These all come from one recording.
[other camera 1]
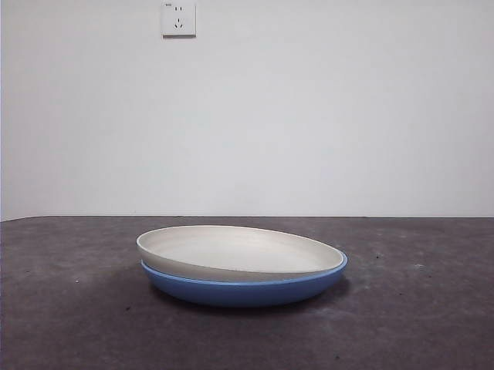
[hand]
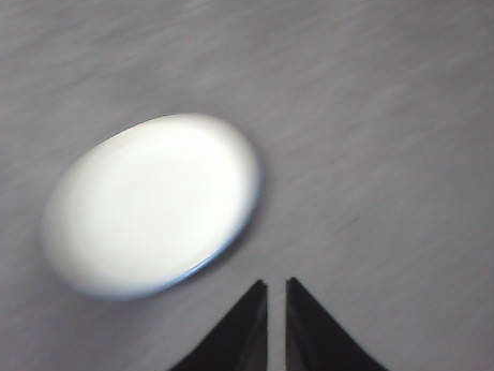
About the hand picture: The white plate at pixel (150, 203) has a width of twenty-five centimetres.
